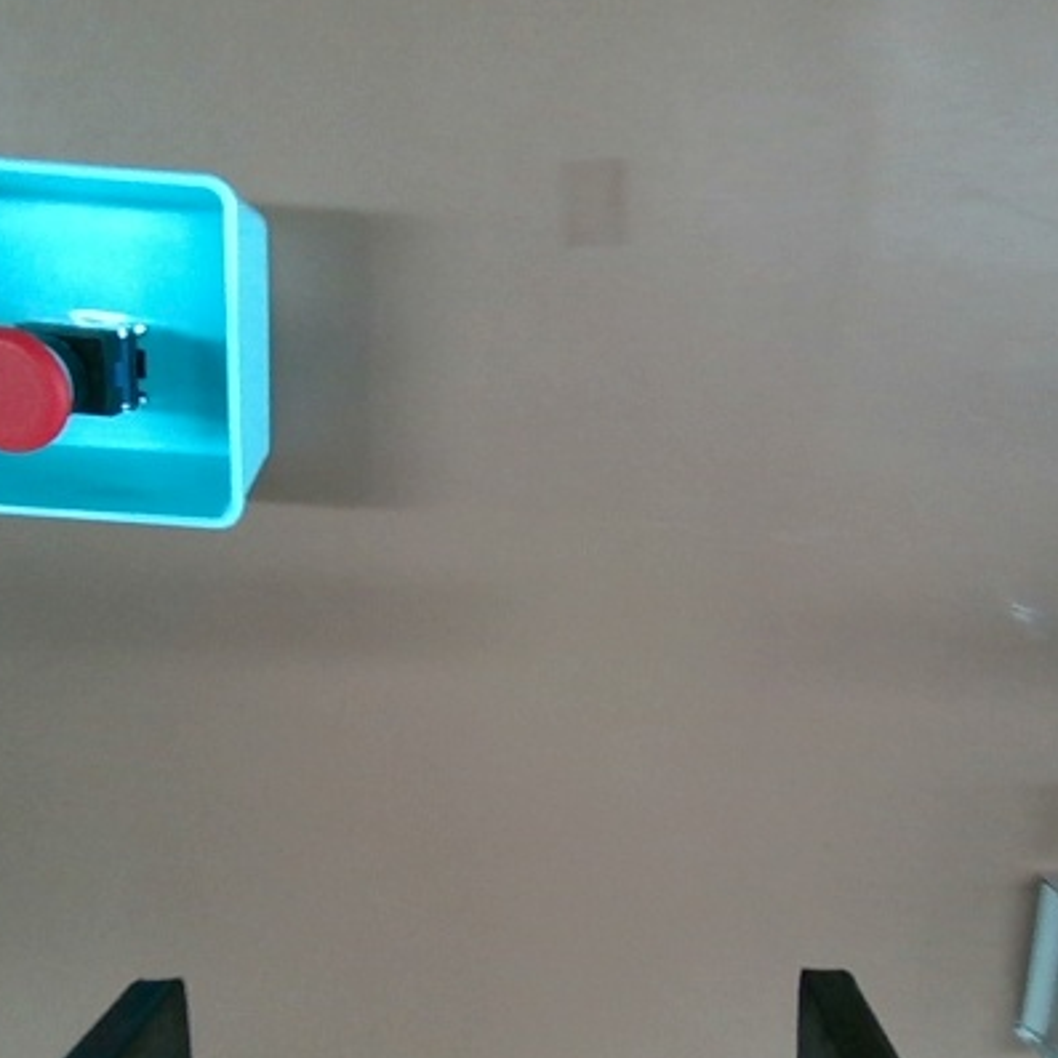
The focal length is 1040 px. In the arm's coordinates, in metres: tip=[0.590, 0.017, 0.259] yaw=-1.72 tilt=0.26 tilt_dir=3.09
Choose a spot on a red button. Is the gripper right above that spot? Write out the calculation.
Red button: pixel (3, 377)
Going straight down, the gripper lands at: (519, 535)
Offset right in the image ≈ -0.152 m
Offset up in the image ≈ 0.078 m
Image right, in the arm's axes = (cos(yaw), sin(yaw)) = (cos(-1.72), sin(-1.72)) = (-0.149, -0.989)
Image up, in the arm's axes = (-sin(yaw), cos(yaw)) = (0.989, -0.149)
Move = offset right × image right + offset up × image up = -0.152 × (-0.149, -0.989) + 0.078 × (0.989, -0.149) = (0.100, 0.139) m
Goal = tip + move = (0.590, 0.017) + (0.100, 0.139) = (0.690, 0.156) m
Distance to move = √(0.100² + 0.139²) = 0.171 m
Lined up (within 0.02 m)? 0.171 ≥ 0.02, so no
